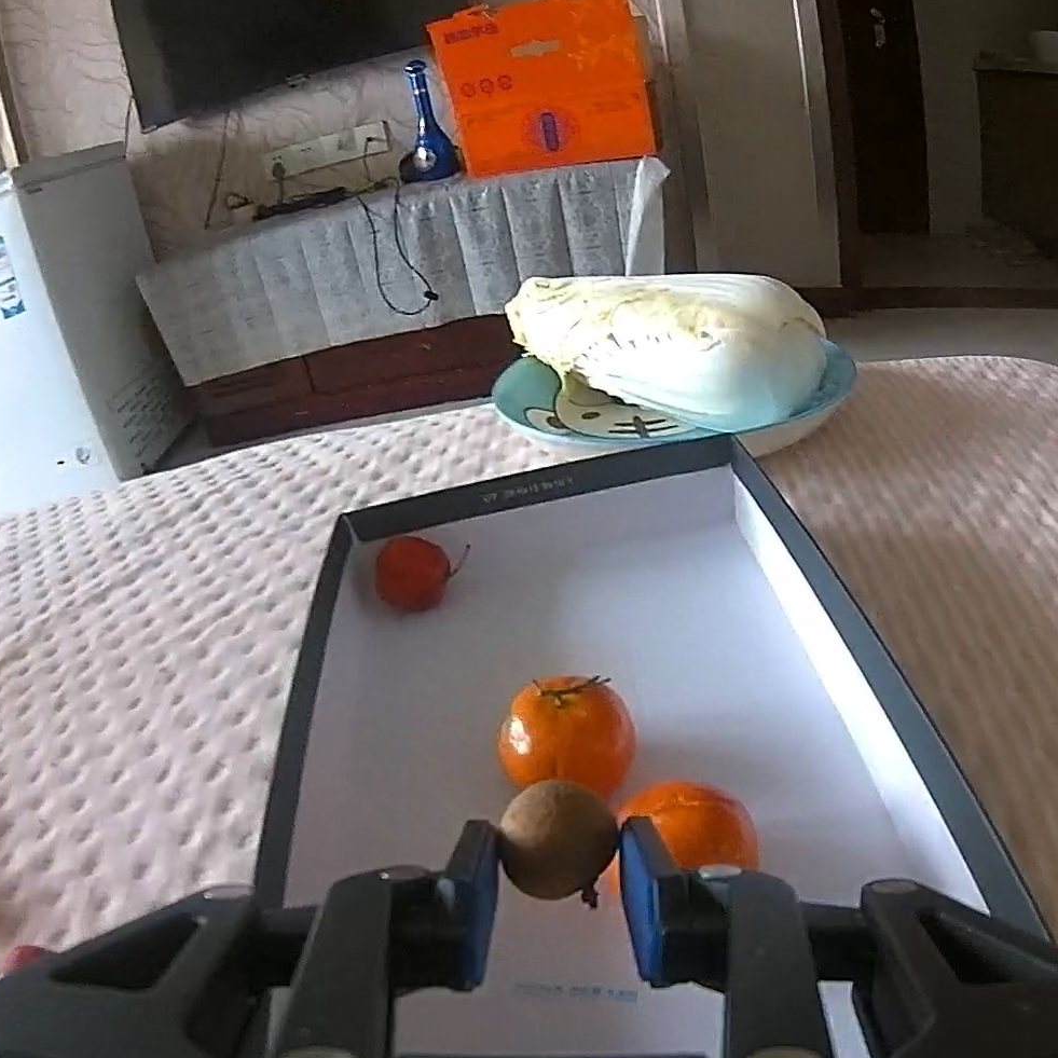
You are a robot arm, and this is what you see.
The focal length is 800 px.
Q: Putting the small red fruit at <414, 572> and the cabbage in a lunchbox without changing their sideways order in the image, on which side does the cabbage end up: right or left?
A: right
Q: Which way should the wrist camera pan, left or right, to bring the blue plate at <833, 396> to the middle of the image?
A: right
